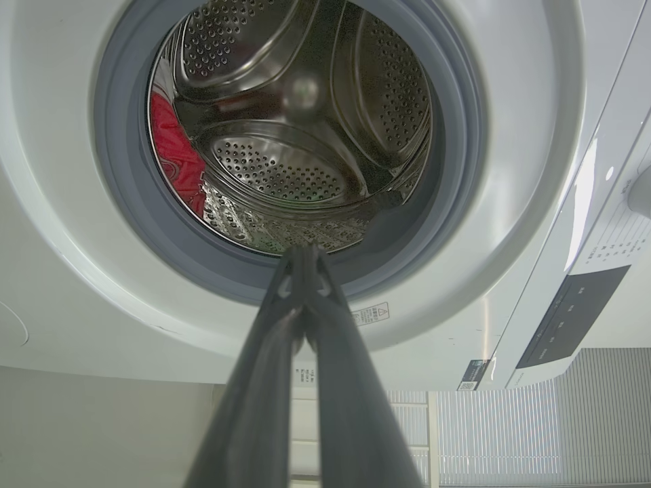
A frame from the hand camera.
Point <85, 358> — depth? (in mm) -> approximately 441 millimeters
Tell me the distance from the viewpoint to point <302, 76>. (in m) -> approximately 0.602 meters
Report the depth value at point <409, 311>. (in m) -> approximately 0.402 meters
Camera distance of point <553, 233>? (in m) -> approximately 0.325 meters
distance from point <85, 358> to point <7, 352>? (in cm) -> approximately 12.0 centimeters
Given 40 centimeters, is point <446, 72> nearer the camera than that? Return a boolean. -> true
